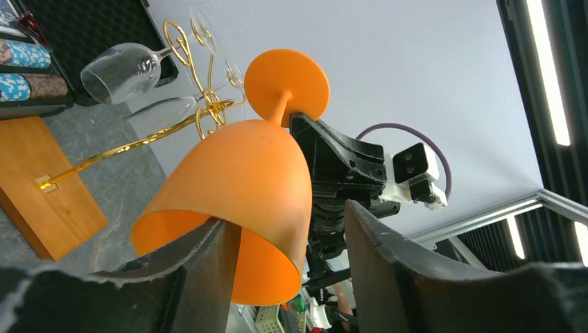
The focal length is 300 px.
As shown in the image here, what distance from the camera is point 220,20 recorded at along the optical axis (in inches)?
29.26

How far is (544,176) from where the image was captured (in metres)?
2.667

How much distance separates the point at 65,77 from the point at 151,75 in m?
0.238

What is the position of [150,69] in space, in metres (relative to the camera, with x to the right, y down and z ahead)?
(-0.203, -0.134, 0.409)

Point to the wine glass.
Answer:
(236, 180)

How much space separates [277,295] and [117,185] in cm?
59.5

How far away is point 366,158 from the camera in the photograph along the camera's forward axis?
0.319 meters

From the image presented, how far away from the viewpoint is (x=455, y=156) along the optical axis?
80.3 centimetres

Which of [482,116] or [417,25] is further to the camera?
[482,116]

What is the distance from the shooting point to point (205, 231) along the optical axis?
0.325 ft

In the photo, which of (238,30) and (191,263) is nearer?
(191,263)

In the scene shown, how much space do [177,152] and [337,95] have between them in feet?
1.513

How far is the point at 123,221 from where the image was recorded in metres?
0.600

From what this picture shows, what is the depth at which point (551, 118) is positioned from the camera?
2284 millimetres

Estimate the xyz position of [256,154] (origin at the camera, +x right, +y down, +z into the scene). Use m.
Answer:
(-0.021, -0.006, 0.148)

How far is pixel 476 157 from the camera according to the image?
801 millimetres

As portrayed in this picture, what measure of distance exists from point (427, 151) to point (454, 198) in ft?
1.952

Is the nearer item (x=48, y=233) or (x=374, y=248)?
(x=374, y=248)
